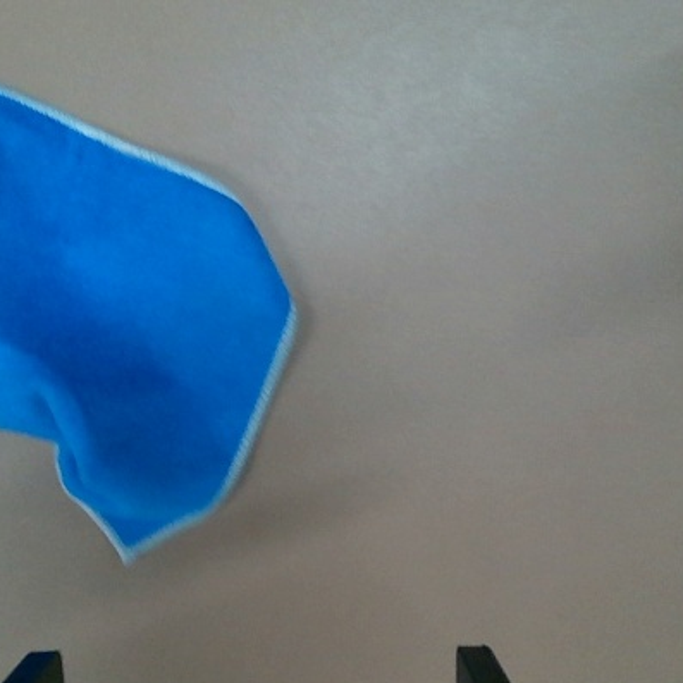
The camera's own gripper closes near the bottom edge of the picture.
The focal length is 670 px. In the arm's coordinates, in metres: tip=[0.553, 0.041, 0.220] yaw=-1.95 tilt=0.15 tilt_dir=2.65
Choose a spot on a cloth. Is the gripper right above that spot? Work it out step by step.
Cloth: pixel (71, 372)
Spot straight below the gripper: (290, 414)
Offset right in the picture ≈ -0.113 m
Offset up in the picture ≈ 0.032 m
Picture right, in the arm's axes = (cos(yaw), sin(yaw)) = (cos(-1.95), sin(-1.95)) = (-0.370, -0.929)
Picture up, in the arm's axes = (-sin(yaw), cos(yaw)) = (0.929, -0.370)
Move = offset right × picture right + offset up × picture up = -0.113 × (-0.370, -0.929) + 0.032 × (0.929, -0.370) = (0.072, 0.093) m
Target = tip + move = (0.553, 0.041) + (0.072, 0.093) = (0.625, 0.134) m
Distance to move = √(0.072² + 0.093²) = 0.118 m
Lined up (within 0.02 m)? 0.118 ≥ 0.02, so no
